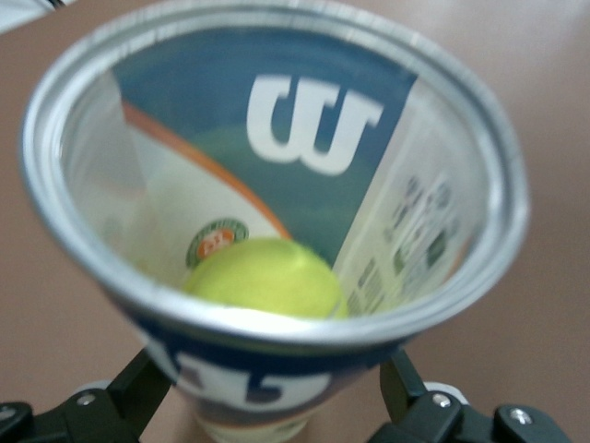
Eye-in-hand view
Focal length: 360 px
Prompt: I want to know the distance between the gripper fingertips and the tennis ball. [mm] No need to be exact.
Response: 46 millimetres

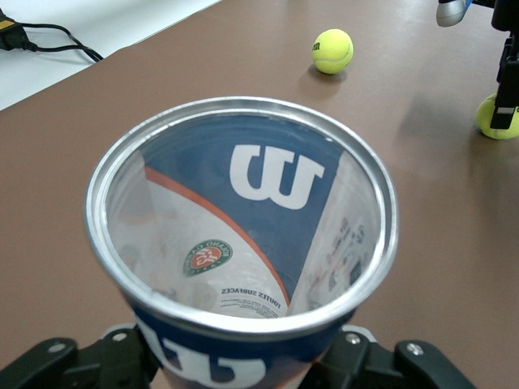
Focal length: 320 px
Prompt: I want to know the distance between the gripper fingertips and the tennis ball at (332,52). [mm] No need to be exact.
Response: 447 millimetres

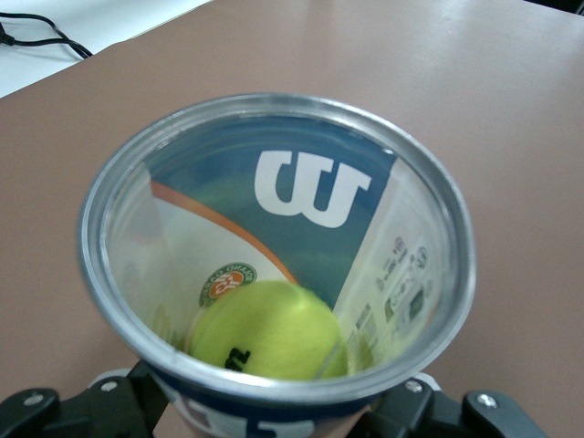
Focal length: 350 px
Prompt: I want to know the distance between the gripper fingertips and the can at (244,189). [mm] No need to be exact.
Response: 78 millimetres

